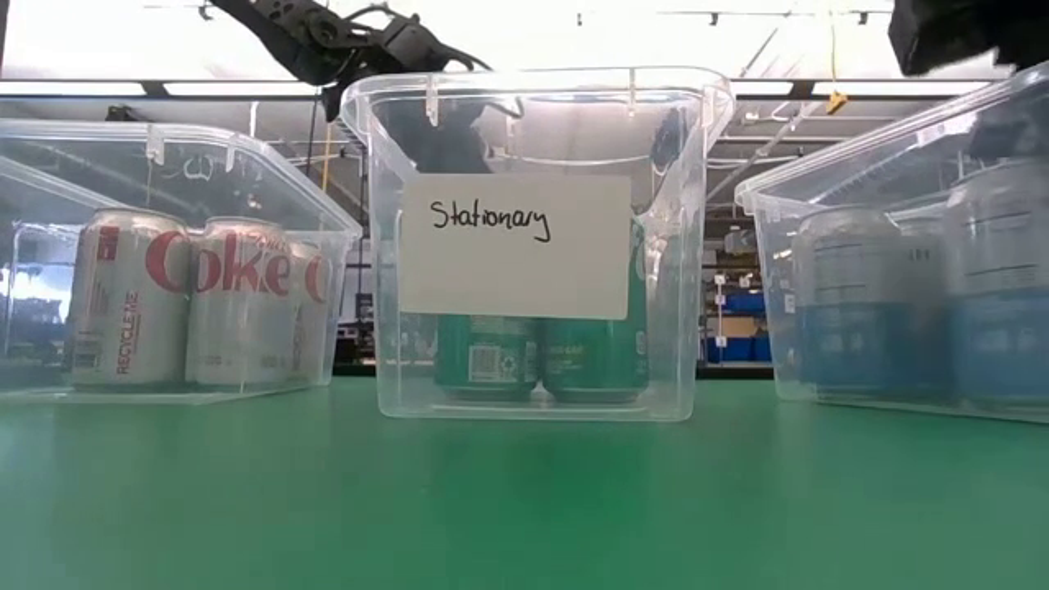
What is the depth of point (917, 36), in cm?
28.6
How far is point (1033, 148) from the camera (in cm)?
32.6
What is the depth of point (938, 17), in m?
0.274
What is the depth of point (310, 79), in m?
0.565
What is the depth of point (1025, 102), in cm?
27.3
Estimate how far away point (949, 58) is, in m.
0.301
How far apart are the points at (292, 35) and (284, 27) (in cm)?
0.9
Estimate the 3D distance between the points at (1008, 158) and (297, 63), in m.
0.594
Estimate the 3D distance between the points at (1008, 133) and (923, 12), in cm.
12.5
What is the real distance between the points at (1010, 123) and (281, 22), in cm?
58.2
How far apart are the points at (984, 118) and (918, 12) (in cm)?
9.1
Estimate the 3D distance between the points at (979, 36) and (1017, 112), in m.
0.046
